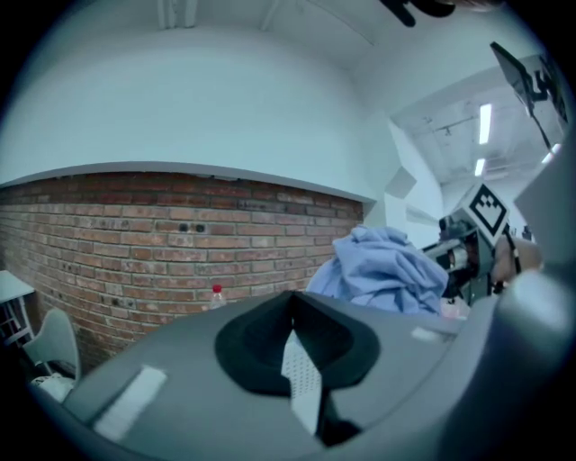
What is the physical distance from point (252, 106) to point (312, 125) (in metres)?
0.341

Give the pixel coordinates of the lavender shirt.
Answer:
(386, 269)

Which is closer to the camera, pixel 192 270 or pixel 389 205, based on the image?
pixel 192 270

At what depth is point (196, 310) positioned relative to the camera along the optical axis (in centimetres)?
47.2

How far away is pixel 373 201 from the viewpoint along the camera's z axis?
889 millimetres

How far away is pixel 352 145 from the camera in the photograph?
2.649 ft

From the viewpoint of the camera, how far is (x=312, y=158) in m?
0.636

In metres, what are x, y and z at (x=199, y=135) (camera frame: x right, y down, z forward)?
(-0.348, -0.347, 0.409)

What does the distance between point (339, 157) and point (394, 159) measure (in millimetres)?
421

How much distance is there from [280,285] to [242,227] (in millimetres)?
352

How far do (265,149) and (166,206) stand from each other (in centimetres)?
48.9

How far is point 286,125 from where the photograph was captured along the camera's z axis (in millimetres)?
583

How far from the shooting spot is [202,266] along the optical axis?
511mm

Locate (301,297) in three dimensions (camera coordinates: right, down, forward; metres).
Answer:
(0.009, 0.055, 0.096)

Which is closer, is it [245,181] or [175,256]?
[175,256]

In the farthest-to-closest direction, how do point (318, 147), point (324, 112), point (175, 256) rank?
point (324, 112) → point (318, 147) → point (175, 256)

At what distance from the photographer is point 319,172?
2.135 ft

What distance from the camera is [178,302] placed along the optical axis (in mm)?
442
